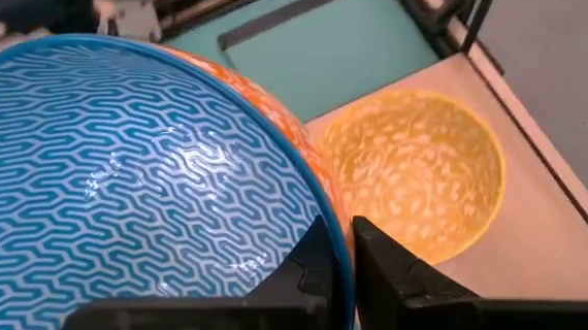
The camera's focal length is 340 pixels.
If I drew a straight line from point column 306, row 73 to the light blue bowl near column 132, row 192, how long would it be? about 0.29 m
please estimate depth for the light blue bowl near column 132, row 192 about 0.14 m
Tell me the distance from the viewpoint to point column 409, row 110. about 0.24 m
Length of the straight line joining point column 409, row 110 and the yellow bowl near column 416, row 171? about 0.05 m
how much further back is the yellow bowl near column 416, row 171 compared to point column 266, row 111 about 0.16 m
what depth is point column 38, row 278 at about 0.14 m
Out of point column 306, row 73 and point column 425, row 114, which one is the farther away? point column 306, row 73
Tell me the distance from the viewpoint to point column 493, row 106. about 0.30 m
